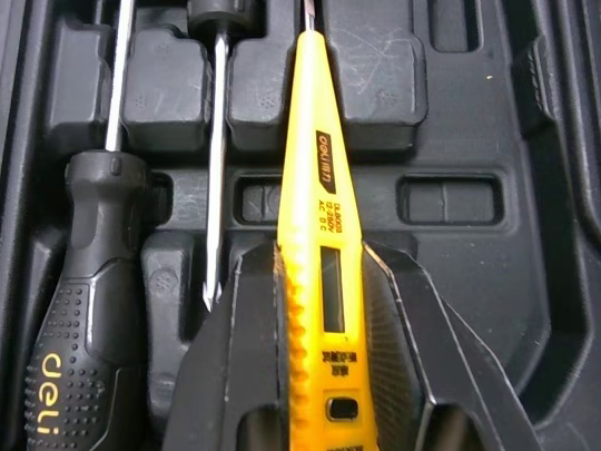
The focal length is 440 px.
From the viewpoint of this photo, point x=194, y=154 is 4.3in away.
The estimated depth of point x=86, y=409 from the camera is 3.3in.
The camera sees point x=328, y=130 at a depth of 3.9in.
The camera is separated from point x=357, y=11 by 4.2in.
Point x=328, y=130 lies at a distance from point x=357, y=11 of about 1.3in.
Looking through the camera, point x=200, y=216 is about 4.3in away.
